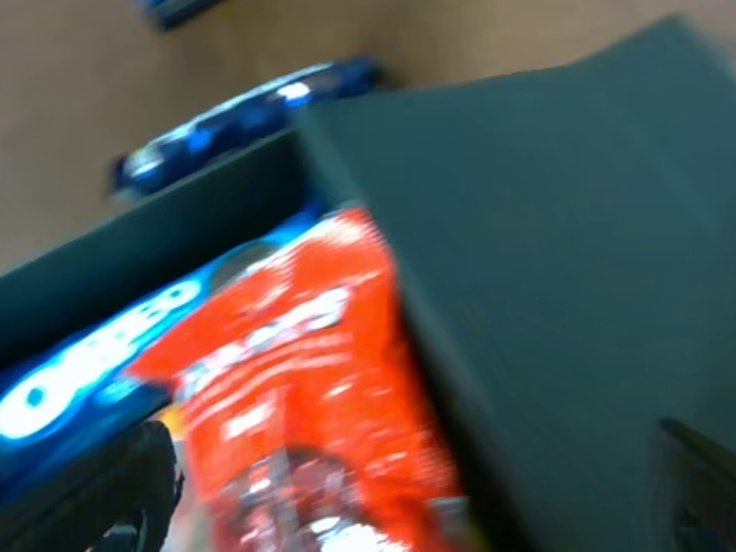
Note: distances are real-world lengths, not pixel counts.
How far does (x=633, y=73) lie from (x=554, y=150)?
93 millimetres

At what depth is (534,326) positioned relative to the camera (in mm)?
194

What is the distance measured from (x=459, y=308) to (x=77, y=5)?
0.31 m

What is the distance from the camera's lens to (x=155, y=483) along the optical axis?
0.09 metres

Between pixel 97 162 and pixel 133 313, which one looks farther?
pixel 97 162

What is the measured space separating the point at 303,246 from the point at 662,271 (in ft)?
0.53

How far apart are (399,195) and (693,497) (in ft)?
0.48

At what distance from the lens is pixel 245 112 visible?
0.27 meters

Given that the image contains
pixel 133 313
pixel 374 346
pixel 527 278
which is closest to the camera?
pixel 374 346

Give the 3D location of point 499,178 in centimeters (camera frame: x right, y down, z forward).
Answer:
(5.6, -4.2, 22.7)

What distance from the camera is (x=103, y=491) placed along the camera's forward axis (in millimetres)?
79

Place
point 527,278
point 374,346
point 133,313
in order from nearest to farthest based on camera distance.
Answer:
point 374,346 < point 527,278 < point 133,313

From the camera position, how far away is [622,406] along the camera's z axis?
0.618 ft

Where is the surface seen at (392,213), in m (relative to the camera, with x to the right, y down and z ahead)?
(0.009, -0.023, 0.197)

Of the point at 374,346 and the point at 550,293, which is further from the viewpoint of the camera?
the point at 550,293

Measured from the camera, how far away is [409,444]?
179 millimetres

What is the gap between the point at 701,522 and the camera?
0.07 metres

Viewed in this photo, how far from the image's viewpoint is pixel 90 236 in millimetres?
201

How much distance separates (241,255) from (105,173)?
118mm

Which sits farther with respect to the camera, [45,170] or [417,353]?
[45,170]

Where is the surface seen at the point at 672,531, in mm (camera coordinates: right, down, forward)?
(48, 40, 82)

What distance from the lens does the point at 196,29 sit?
32.0cm

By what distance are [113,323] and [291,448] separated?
97 millimetres
